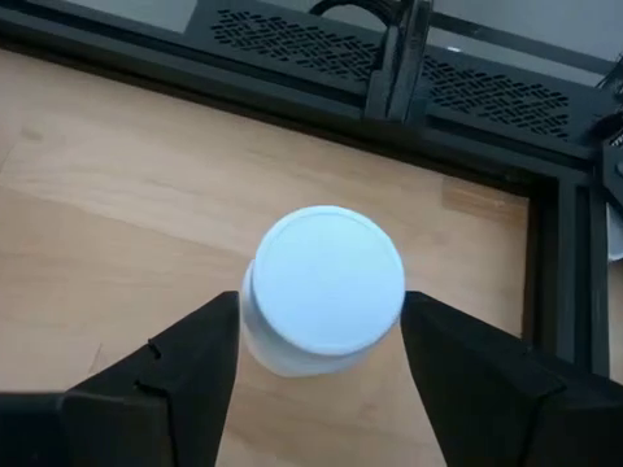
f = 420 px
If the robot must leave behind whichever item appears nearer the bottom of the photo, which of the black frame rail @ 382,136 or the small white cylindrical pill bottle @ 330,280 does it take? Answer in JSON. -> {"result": "the black frame rail"}
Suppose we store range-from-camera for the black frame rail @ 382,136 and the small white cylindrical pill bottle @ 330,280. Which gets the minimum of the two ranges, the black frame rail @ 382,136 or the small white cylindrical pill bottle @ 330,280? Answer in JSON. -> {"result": "the small white cylindrical pill bottle"}
